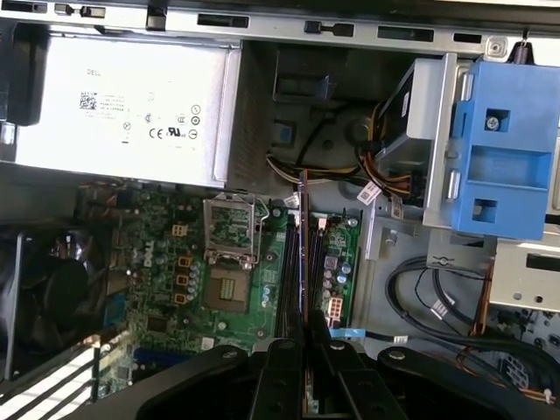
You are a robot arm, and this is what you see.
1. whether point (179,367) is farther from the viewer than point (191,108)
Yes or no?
no
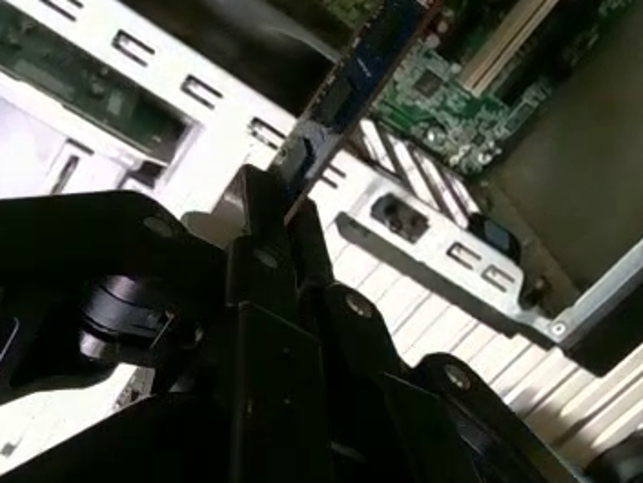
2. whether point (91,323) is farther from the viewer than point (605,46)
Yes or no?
no
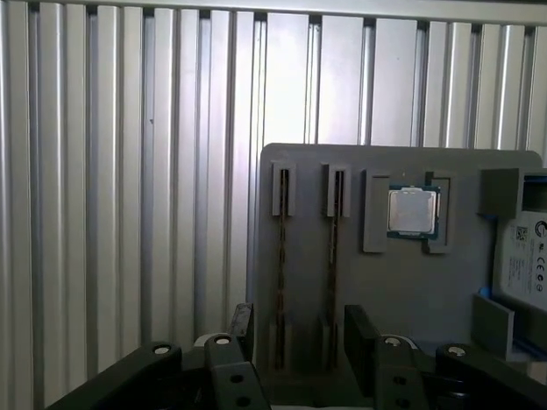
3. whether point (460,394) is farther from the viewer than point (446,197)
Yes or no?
no
